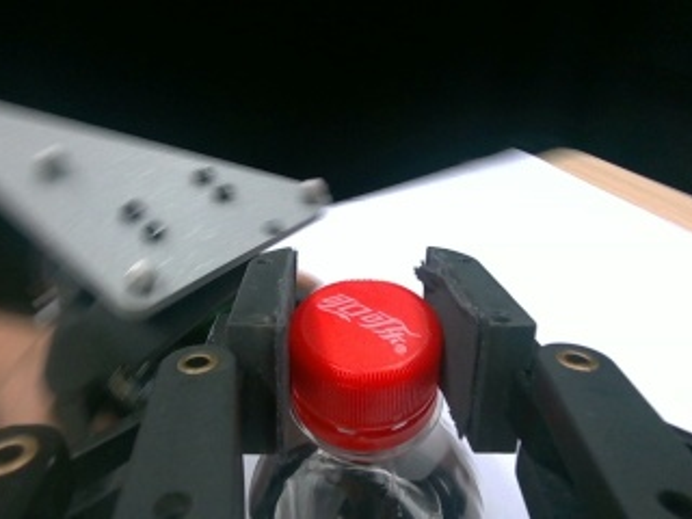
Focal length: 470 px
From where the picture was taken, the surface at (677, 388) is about 12 inches away.
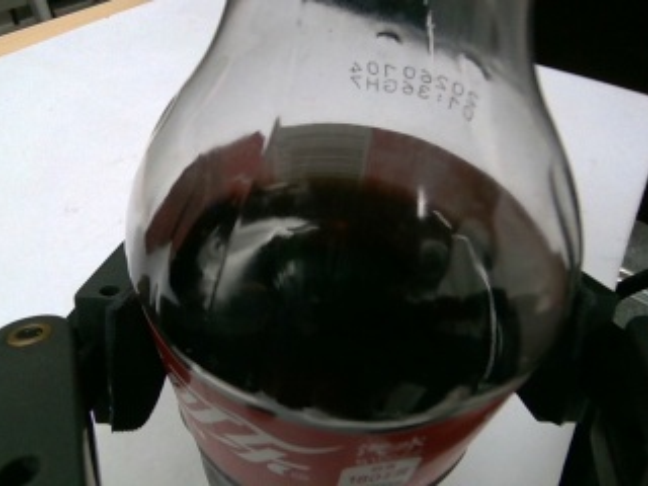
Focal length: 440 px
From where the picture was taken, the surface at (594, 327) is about 3 inches away.
